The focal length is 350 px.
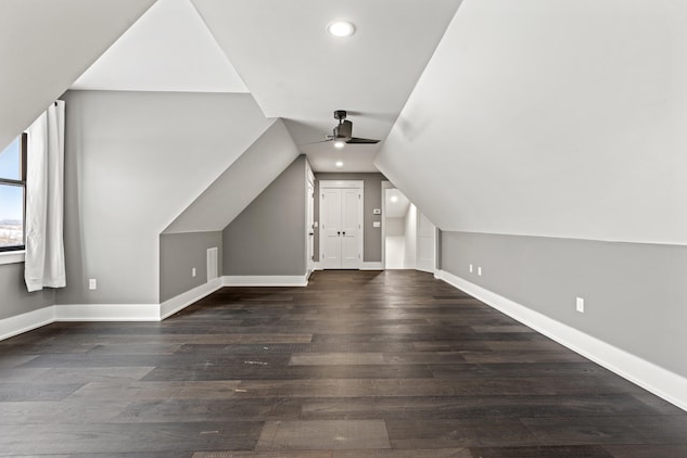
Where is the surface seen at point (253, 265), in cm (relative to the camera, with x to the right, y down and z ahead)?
(-165, 67, 639)

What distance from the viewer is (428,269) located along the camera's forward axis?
8203 mm

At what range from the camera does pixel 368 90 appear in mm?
3313

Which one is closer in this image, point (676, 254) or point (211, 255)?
point (676, 254)

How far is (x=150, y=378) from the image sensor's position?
253cm

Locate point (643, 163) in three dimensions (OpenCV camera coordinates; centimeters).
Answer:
(168, -37, 194)

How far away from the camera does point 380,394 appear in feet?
7.51

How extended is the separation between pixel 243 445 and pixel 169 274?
3091mm

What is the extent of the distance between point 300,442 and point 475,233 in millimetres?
4403

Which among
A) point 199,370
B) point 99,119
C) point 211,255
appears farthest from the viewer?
point 211,255

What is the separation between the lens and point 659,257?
2312 millimetres

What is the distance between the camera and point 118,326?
379 cm

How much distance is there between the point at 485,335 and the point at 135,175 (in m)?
4.12

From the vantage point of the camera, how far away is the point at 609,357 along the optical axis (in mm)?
2693

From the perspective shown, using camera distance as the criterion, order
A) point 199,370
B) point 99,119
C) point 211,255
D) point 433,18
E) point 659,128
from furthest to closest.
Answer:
point 211,255
point 99,119
point 199,370
point 433,18
point 659,128

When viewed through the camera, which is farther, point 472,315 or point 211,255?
point 211,255

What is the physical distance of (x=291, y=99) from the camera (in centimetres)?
353

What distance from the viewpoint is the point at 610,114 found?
73.6 inches

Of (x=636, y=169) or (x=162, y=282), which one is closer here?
(x=636, y=169)

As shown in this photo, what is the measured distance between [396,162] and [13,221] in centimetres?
480

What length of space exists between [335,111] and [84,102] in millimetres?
2754

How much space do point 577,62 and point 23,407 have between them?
3.75 metres

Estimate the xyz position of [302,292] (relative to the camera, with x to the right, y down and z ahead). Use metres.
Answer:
(-0.68, 1.04, 5.71)
